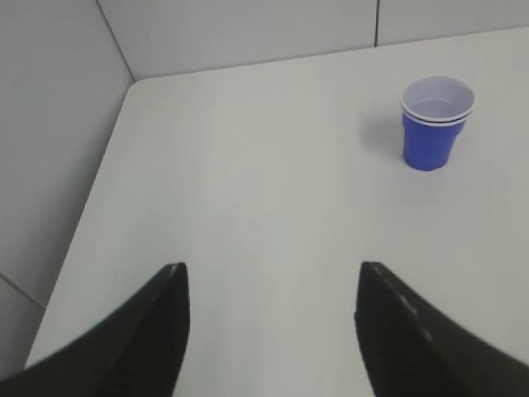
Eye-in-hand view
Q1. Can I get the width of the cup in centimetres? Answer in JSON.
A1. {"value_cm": 6.6}

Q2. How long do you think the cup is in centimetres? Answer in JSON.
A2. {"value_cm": 10.4}

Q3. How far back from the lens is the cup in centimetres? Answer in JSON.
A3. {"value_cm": 43.1}

